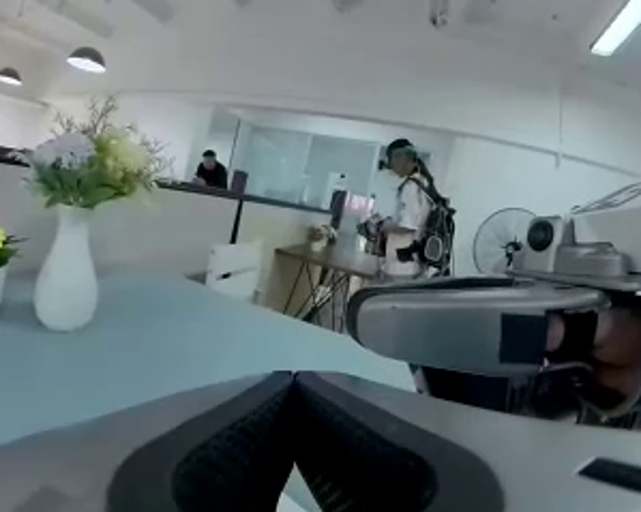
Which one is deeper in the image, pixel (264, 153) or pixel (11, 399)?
pixel (264, 153)
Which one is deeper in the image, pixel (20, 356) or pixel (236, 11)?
pixel (236, 11)
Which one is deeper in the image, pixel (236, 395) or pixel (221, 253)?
pixel (221, 253)
